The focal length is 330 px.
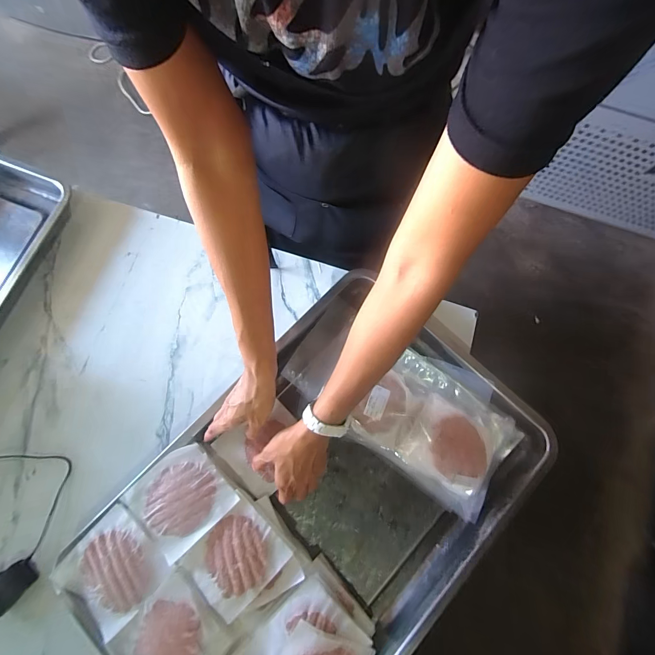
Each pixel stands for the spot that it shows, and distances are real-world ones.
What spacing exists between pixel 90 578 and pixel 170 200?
144.5 centimetres

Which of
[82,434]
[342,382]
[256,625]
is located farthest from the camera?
[82,434]

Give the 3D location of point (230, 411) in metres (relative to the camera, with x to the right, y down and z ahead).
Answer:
(-0.116, 0.100, 0.397)

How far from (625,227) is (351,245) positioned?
1.284 metres

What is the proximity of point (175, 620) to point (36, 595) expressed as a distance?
204 mm

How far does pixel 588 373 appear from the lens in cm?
124.5

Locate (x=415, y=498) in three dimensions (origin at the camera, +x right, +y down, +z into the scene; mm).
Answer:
(125, 243, 474)

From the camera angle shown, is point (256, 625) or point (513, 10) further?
point (256, 625)

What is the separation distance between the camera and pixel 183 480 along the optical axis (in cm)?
43.4

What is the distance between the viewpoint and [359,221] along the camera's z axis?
1.441ft

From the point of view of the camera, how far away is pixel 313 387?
497 millimetres

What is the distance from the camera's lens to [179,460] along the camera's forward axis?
44.2 cm

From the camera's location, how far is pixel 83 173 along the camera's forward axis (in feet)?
4.601

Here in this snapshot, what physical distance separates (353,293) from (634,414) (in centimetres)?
125.7

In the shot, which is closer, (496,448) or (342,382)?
(342,382)

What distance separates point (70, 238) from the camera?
0.561m

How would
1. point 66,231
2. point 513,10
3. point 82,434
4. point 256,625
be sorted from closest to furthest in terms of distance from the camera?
point 513,10, point 256,625, point 82,434, point 66,231

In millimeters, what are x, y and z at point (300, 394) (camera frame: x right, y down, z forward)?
(-40, 100, 492)

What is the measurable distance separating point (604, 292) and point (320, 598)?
1450 millimetres

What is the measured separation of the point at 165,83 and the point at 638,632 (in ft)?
5.444

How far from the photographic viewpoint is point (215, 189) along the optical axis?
30.1 cm

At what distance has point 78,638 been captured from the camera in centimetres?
42.9

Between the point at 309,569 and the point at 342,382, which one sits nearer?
the point at 342,382
